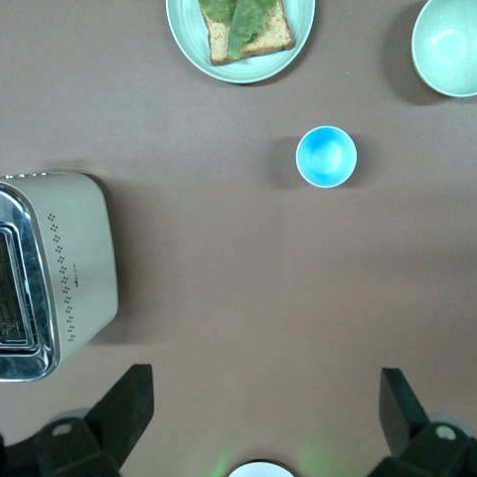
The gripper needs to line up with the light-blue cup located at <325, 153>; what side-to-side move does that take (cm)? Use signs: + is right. 5.8
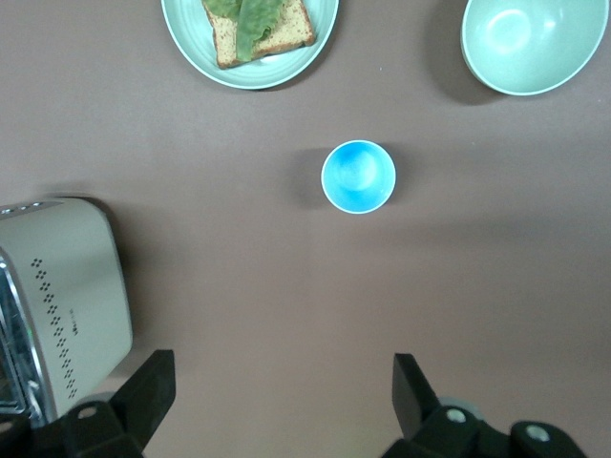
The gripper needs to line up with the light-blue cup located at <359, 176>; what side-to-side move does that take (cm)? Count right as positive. 7.4
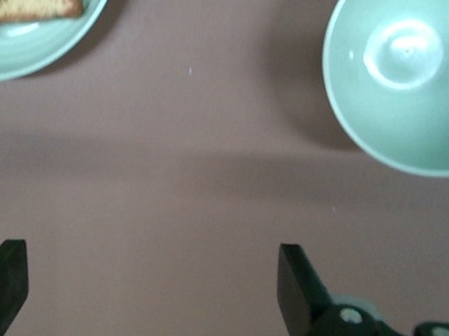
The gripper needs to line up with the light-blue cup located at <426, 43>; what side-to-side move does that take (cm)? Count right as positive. 17.0
